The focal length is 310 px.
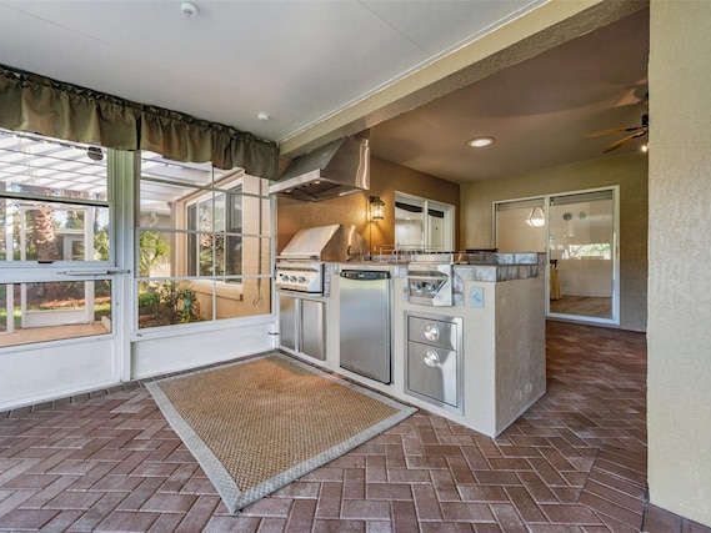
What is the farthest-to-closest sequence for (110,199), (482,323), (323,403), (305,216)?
(305,216), (110,199), (323,403), (482,323)

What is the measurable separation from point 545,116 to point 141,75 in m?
3.56

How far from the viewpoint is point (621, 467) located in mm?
1546

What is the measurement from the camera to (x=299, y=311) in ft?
10.8

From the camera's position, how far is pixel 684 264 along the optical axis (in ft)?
4.03

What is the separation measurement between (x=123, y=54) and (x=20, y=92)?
0.84 m

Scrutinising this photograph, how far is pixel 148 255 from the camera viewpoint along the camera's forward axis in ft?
9.56

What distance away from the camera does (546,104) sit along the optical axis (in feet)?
9.26

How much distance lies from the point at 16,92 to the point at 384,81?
8.40ft

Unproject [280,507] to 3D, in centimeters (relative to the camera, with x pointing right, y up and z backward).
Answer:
(-32, -104, -133)

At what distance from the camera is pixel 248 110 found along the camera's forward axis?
2.81 metres

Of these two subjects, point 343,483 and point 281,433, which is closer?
point 343,483

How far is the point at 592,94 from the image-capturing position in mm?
2648

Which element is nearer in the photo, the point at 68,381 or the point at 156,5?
the point at 156,5

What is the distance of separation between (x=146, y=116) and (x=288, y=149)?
1302 millimetres

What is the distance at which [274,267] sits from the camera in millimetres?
3652

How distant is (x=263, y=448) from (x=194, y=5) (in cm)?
240

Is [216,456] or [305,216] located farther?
[305,216]

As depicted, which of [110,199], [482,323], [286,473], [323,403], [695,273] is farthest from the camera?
[110,199]

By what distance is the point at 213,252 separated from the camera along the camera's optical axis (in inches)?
129

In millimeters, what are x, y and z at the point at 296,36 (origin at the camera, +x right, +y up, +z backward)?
(-350, 1369, -1849)

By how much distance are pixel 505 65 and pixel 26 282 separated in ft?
12.1

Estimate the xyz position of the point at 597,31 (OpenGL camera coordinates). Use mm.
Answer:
(1508, 1461, -1904)
